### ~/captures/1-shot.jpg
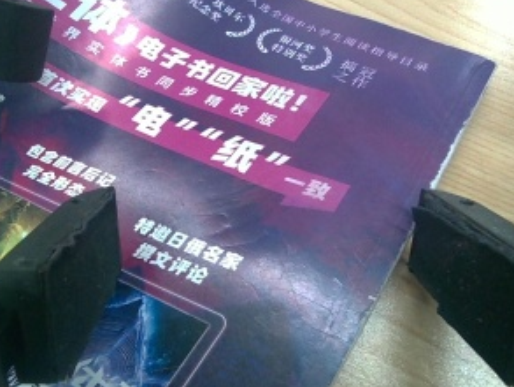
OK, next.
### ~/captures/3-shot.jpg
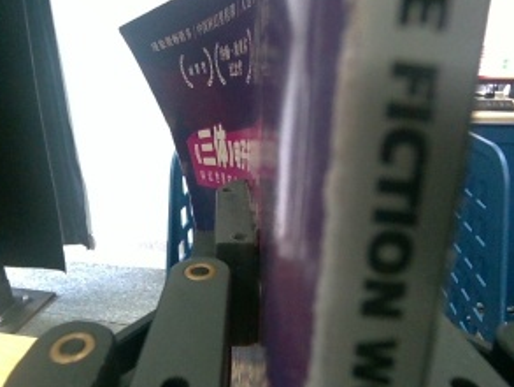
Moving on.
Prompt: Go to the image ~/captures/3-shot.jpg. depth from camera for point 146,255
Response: Approximately 1853 mm.

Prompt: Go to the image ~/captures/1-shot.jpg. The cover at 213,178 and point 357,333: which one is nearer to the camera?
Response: point 357,333

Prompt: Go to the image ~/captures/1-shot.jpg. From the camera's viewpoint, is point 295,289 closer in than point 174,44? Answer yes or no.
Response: Yes.

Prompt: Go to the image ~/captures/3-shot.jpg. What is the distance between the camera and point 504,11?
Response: Roughly 1457 mm.

